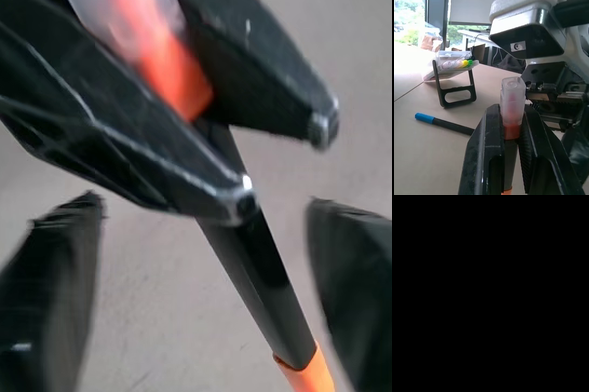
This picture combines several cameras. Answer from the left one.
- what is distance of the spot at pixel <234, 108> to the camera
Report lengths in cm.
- 7.2 centimetres.
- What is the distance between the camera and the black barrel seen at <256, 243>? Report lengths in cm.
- 8.0 centimetres.
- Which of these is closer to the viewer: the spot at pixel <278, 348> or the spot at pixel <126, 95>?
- The spot at pixel <126, 95>.
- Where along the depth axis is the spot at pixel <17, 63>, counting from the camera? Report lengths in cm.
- 6.2 centimetres.
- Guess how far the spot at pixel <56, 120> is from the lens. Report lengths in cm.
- 6.1 centimetres.
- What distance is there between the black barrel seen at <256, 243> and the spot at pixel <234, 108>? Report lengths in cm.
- 2.5 centimetres.
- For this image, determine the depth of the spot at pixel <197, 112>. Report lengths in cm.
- 7.3 centimetres.
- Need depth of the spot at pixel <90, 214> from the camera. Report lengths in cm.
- 9.0 centimetres.
